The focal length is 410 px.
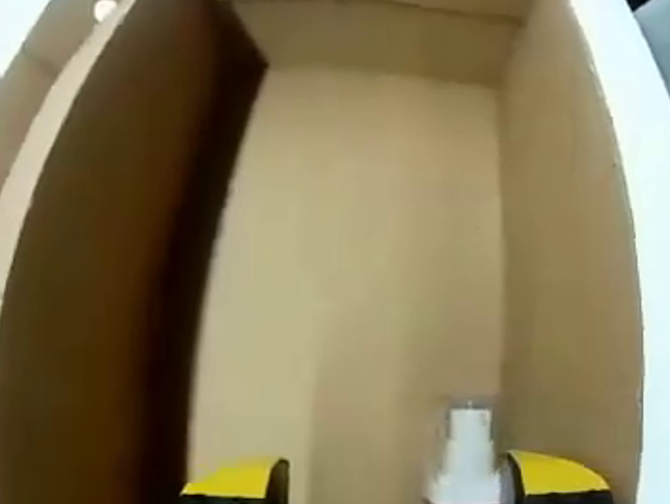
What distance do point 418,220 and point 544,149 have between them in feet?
0.21

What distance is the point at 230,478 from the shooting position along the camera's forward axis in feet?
0.29

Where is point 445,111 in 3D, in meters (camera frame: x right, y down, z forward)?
(0.055, -0.073, 0.193)

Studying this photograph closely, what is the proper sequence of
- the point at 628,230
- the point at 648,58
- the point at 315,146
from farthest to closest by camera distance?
the point at 648,58 > the point at 315,146 > the point at 628,230

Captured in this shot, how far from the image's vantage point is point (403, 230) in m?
0.17

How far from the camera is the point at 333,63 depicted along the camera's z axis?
0.654 feet

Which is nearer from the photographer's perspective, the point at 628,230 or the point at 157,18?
the point at 628,230

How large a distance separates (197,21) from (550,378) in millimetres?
195

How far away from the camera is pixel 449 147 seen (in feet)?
0.61

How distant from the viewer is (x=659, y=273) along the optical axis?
16.3cm

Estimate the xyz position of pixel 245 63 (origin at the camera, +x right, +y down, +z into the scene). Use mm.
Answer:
(-50, -100, 196)

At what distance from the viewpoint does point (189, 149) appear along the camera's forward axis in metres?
0.17

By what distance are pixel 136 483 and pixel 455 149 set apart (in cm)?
20.3

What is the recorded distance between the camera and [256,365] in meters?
0.15

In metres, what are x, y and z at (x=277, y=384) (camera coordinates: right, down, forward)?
(-0.023, 0.051, 0.152)

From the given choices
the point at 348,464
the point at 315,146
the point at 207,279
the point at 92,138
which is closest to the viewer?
the point at 92,138

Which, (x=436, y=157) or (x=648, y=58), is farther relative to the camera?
(x=648, y=58)

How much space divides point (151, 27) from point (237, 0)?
0.05 m

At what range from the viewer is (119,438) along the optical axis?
119mm

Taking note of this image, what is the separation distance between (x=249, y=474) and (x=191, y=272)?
0.10 meters

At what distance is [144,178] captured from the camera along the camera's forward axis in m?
0.14

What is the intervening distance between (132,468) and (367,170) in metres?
0.16

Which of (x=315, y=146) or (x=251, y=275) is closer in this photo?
(x=251, y=275)
